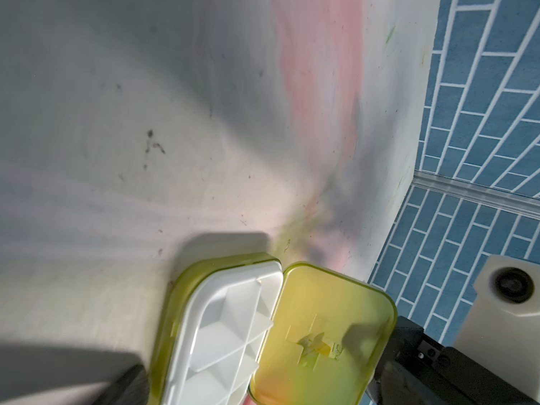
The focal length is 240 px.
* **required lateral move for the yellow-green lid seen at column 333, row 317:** right
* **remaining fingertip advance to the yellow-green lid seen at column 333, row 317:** 5 centimeters
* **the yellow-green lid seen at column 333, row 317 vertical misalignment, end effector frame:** down by 3 centimeters
